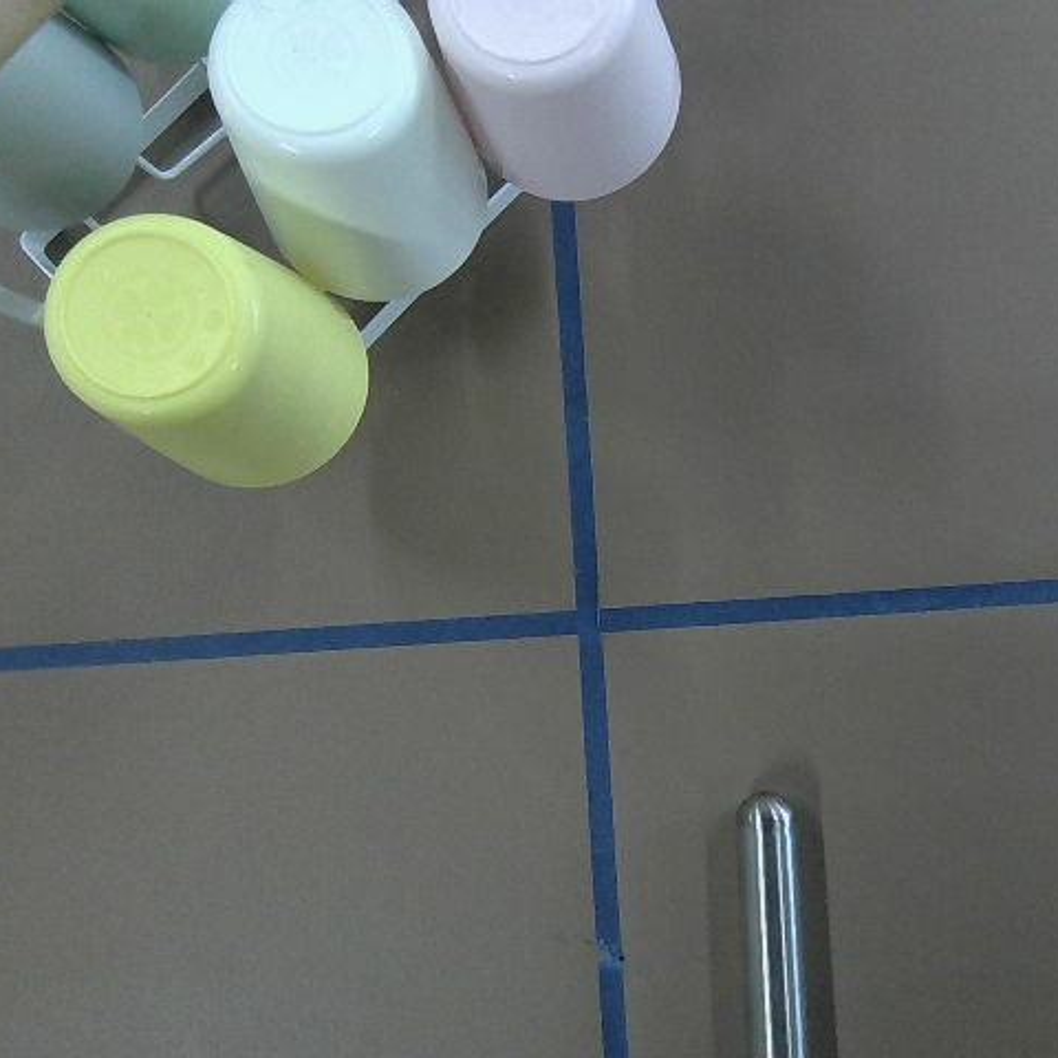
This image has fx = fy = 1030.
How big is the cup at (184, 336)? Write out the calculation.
Physical size ≈ 9.7 cm
Edge pixels: (62, 261), (349, 437)
Size in pixels = sqrt((349 - 62)^2 + (437 - 261)^2) = 337 px
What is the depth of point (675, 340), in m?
0.424
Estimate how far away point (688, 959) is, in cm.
41.4
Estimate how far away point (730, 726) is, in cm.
41.8
